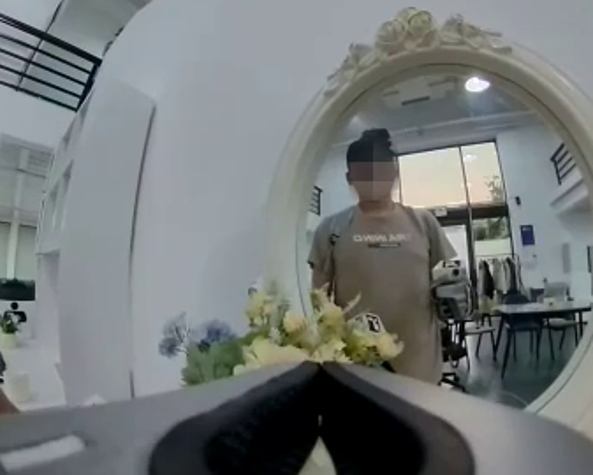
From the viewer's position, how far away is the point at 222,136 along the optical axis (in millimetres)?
660

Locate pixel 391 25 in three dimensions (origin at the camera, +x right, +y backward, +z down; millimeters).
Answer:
(154, -358, -361)

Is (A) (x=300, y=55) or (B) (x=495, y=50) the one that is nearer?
(B) (x=495, y=50)

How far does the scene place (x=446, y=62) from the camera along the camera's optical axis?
1.132 ft

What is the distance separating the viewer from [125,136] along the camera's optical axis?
3.043ft

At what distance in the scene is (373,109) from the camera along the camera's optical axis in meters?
0.432

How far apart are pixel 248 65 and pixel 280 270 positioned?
1.862 feet

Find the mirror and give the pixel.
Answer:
(514, 243)

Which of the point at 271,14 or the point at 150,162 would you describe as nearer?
the point at 271,14

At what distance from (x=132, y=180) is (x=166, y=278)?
47.7 cm

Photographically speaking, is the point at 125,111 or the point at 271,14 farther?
the point at 125,111

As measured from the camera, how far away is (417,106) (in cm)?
39.9

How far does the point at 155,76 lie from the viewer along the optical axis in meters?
1.081

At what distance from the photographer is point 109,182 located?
88.0cm

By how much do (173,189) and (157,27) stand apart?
134.7 cm

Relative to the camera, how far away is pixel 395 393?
0.078m

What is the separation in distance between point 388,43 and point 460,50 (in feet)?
0.395

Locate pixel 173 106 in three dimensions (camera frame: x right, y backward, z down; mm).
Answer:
(-464, -889, -480)
